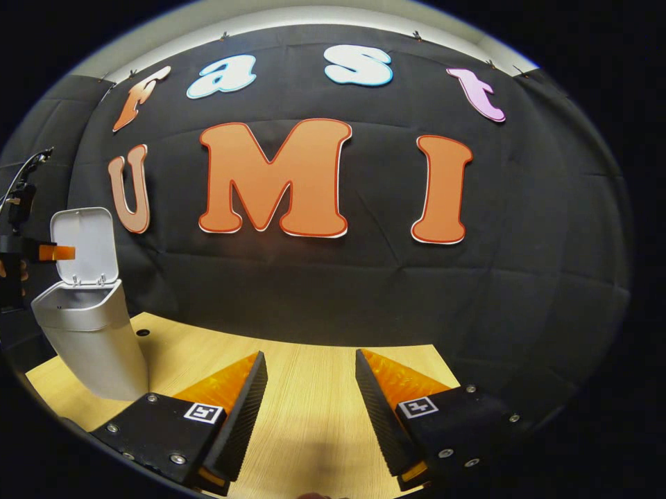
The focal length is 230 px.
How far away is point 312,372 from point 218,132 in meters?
0.670

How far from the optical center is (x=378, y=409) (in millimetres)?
79

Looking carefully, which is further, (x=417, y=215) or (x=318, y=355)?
(x=318, y=355)

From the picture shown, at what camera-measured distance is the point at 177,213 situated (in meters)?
0.441

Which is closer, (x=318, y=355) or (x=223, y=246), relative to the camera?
(x=223, y=246)

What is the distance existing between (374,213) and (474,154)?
12.94 inches

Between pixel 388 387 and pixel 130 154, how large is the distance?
76.9 cm

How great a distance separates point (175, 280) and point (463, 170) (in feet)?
2.629

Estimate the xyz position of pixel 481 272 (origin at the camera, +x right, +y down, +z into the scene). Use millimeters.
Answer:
(387, 62, 479)

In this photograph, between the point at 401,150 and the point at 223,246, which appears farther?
the point at 223,246

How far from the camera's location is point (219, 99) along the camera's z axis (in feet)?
1.291

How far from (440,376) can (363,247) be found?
0.401 meters

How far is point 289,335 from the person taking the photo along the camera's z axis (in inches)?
21.29

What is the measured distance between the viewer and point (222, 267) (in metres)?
0.476

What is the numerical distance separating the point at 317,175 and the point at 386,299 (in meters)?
0.344

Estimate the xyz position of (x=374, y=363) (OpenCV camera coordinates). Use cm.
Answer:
(2.9, 8.1, 12.2)

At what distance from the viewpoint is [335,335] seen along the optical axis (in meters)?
0.534

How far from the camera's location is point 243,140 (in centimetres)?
40.0

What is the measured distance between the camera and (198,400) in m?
0.067

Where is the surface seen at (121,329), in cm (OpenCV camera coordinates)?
(-37.3, 16.4, 23.3)

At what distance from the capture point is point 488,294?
1.625 ft
